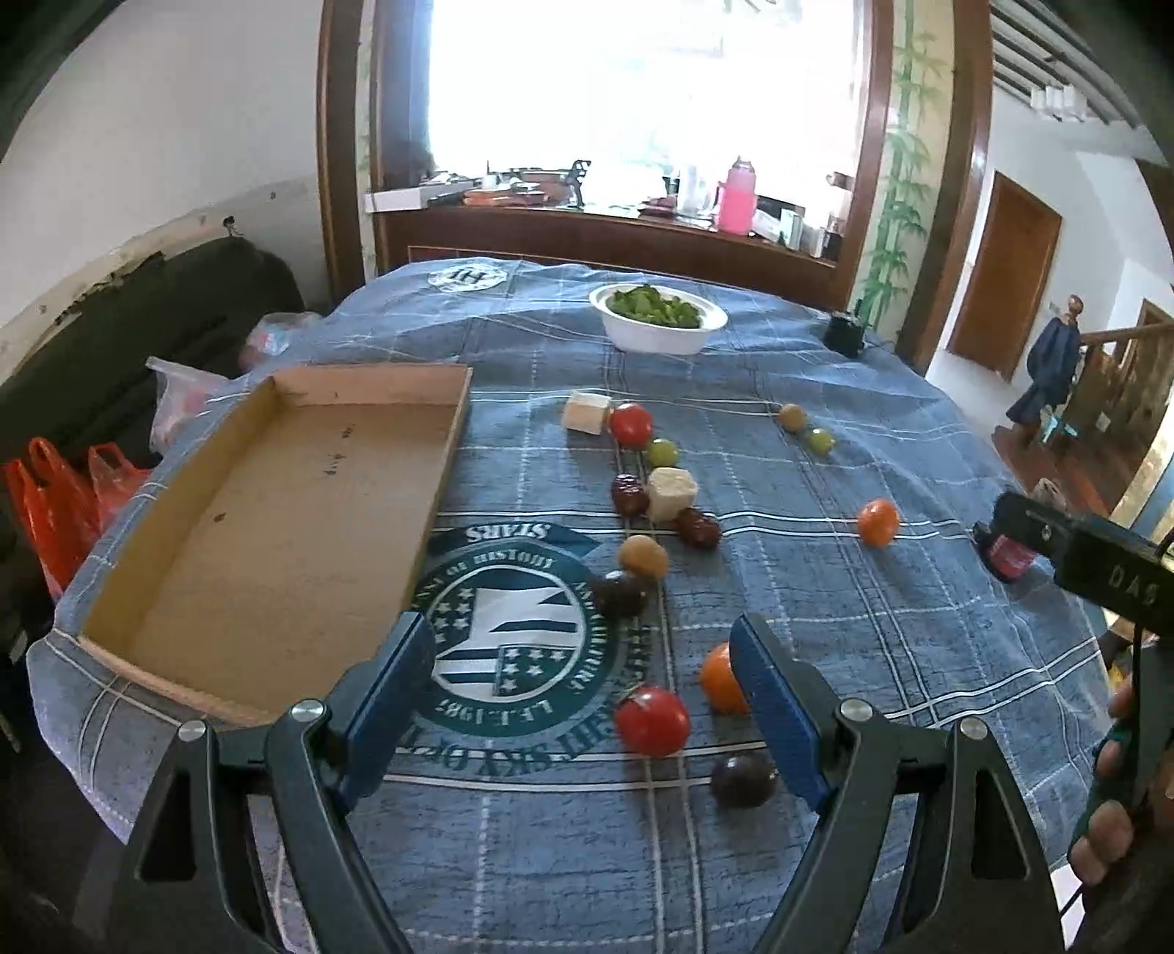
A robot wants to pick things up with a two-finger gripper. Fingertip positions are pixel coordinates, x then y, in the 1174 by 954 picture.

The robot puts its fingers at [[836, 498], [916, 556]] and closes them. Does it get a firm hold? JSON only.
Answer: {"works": true}

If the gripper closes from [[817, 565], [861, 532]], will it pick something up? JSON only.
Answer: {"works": false, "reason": "finger_hits_object"}

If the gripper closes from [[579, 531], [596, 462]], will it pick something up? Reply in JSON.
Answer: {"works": false, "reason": "misses"}

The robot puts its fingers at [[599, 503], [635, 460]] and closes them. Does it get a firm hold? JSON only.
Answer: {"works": false, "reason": "slips"}

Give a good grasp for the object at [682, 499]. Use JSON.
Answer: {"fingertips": [[584, 505], [698, 477]]}

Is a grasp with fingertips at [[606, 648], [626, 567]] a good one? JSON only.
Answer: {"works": false, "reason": "blocked"}

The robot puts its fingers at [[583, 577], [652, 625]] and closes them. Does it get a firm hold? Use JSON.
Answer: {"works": true}

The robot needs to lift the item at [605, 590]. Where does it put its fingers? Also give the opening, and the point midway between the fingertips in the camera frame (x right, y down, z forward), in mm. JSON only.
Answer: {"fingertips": [[550, 590], [684, 604]], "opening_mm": 70, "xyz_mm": [19, 52, 229]}

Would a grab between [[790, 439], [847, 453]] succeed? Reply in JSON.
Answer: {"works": true}

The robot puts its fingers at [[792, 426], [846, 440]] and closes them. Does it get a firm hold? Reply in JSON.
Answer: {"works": false, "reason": "misses"}

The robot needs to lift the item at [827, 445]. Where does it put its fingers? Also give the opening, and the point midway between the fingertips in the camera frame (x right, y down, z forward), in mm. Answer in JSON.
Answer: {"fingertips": [[793, 436], [844, 451]], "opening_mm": 51, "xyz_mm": [208, -46, 358]}

